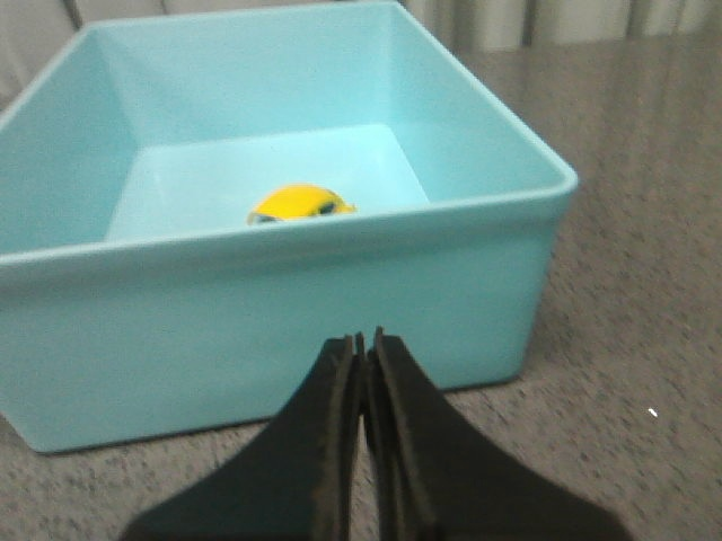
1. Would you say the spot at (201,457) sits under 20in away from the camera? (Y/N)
Y.
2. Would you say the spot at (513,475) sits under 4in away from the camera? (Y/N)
Y.
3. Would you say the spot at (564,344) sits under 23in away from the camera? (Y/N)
Y.
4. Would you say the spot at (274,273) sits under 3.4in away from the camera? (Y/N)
N.
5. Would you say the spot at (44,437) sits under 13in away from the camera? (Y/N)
Y.
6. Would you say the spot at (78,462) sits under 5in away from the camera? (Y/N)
N.
